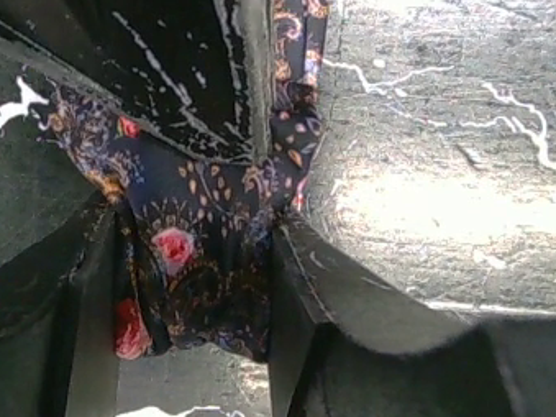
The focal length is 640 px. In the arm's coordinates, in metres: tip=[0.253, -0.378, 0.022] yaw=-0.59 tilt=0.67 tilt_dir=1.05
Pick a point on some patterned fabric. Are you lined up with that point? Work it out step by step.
Patterned fabric: pixel (195, 219)
Spot straight below the gripper: (199, 200)
Error right in the picture ≈ 0.001 m
Error up in the picture ≈ 0.004 m
Picture right, in the arm's axes = (cos(yaw), sin(yaw)) = (cos(-0.59), sin(-0.59)) = (0.831, -0.556)
Picture up, in the arm's axes = (-sin(yaw), cos(yaw)) = (0.556, 0.831)
Move = error right × picture right + error up × picture up = 0.001 × (0.831, -0.556) + 0.004 × (0.556, 0.831) = (0.003, 0.003) m
New position = tip + move = (0.253, -0.378) + (0.003, 0.003) = (0.256, -0.375) m
Distance to move = √(0.003² + 0.003²) = 0.004 m
Lined up (within 0.02 m)? 0.004 < 0.02, so yes
